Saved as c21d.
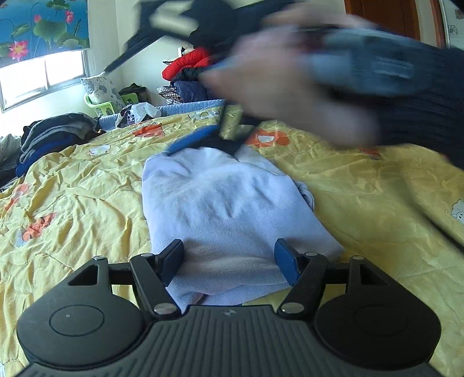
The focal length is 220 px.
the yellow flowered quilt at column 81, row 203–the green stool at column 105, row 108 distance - 72.8 inches
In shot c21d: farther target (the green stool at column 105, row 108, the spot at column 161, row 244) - the green stool at column 105, row 108
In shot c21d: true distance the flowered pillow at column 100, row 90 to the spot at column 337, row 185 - 85.5 inches
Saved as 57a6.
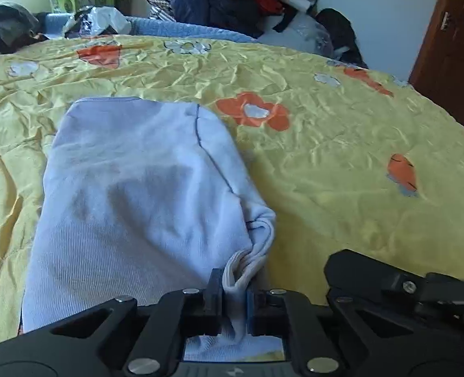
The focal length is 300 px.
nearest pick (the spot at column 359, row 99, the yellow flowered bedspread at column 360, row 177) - the yellow flowered bedspread at column 360, row 177
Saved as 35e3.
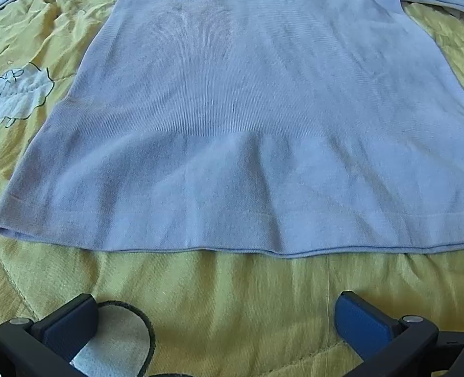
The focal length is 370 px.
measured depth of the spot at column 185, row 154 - 7.0 inches
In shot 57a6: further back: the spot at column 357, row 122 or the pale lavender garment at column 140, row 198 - the spot at column 357, row 122
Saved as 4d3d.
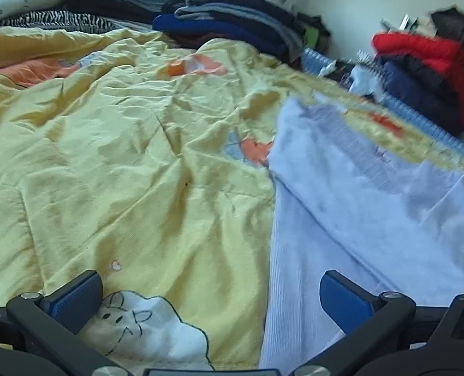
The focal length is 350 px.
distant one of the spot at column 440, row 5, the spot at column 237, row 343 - the spot at column 440, row 5
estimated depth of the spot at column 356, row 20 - 90.4 inches
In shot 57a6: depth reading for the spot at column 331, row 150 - 13.3 inches
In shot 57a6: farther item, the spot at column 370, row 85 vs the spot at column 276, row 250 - the spot at column 370, row 85
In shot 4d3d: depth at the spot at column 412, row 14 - 77.3 inches
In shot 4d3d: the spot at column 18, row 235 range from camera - 5.7 inches
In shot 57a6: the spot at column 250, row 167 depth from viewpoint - 11.0 inches
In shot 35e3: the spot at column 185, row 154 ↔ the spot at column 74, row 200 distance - 2.3 inches
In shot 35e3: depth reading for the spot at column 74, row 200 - 6.2 inches
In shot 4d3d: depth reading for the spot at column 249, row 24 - 25.0 inches
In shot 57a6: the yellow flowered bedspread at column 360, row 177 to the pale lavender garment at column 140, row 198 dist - 9.0 inches
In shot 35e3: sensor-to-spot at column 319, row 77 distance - 9.0 inches
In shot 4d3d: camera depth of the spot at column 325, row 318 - 6.8 inches
